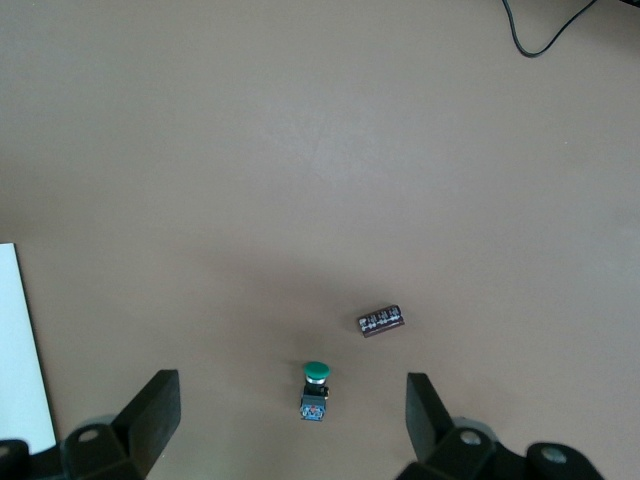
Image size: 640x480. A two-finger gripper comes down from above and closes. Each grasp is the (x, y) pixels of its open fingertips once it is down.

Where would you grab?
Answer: [[297, 386], [334, 390]]

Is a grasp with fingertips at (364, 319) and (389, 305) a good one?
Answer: No

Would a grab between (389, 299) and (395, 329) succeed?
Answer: Yes

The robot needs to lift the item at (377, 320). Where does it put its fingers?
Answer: [[374, 303], [385, 333]]

